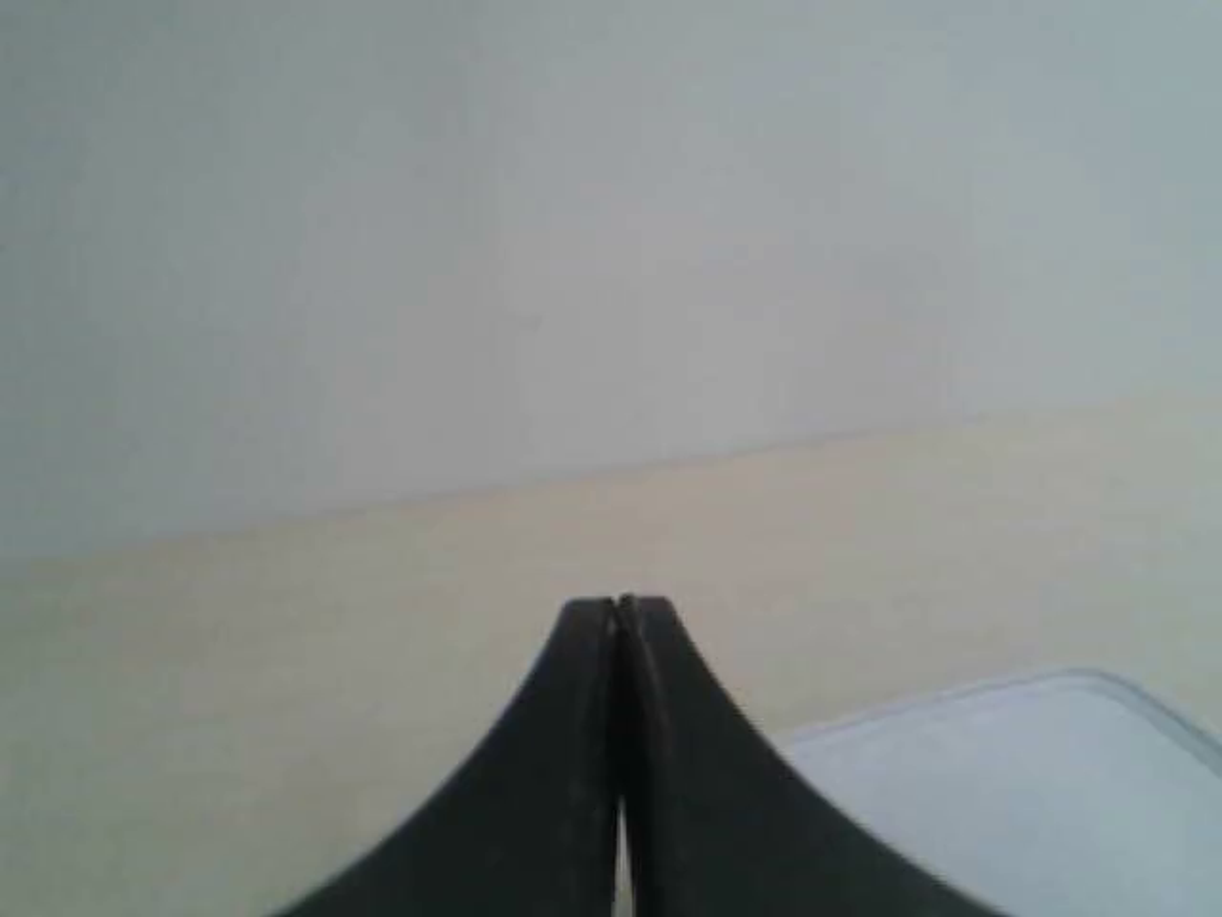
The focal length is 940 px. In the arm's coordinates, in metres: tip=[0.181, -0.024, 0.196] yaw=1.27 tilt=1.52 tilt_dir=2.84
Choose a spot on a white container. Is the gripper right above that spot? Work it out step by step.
White container: at (1012, 763)
Spot straight below the gripper: below the image
Error right in the image ≈ 0.179 m
Error up in the image ≈ 0.227 m
Image right, in the arm's axes = (cos(yaw), sin(yaw)) = (cos(1.27), sin(1.27)) = (0.296, 0.955)
Image up, in the arm's axes = (-sin(yaw), cos(yaw)) = (-0.955, 0.296)
Move = error right * image right + error up * image up = 0.179 * (0.296, 0.955) + 0.227 * (-0.955, 0.296) = (-0.164, 0.238) m
Target = tip + move = (0.181, -0.024) + (-0.164, 0.238) = (0.017, 0.214) m
Distance to move = sqrt((-0.164)^2 + 0.238^2) = 0.289 m
Lined up (within 0.02 m)? 0.289 >= 0.02, so no
